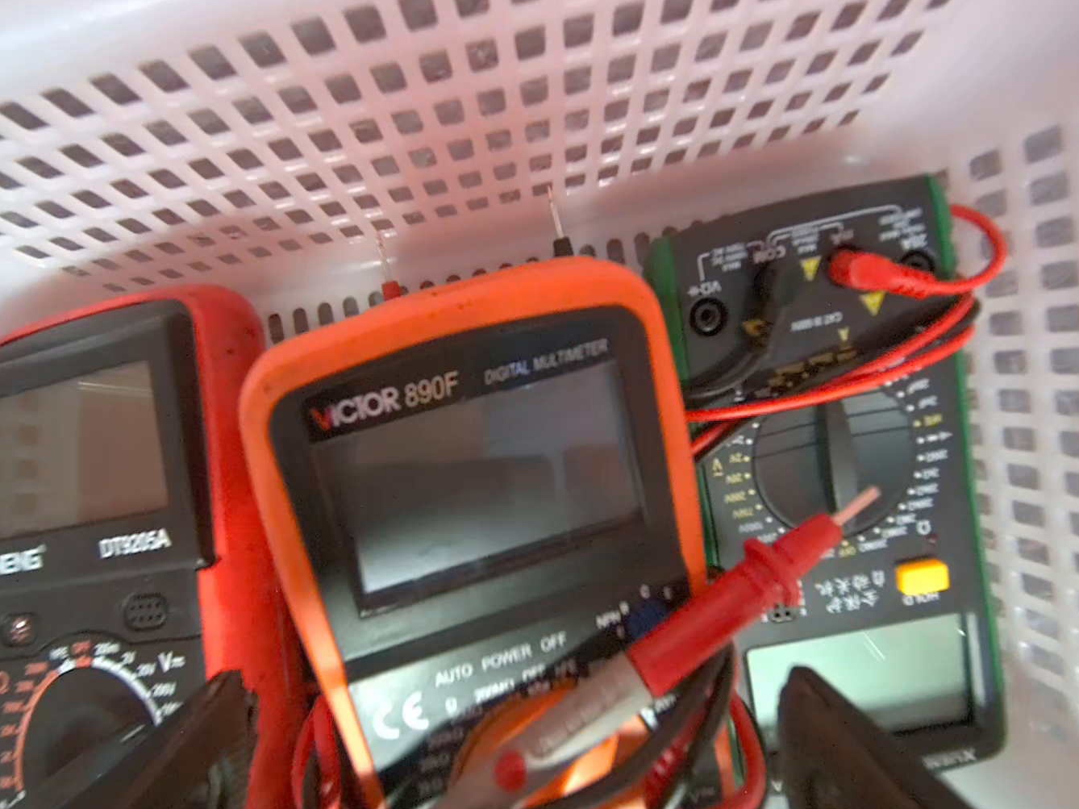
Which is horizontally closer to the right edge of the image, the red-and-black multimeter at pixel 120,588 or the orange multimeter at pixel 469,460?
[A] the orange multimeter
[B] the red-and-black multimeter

A

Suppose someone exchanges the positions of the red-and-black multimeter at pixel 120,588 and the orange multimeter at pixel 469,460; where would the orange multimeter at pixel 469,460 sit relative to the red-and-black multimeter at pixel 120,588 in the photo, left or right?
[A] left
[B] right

A

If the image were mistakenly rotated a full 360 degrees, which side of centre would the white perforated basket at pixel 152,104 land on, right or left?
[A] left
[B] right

A

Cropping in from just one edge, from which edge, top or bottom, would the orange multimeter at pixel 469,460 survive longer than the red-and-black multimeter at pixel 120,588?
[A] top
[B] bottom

B

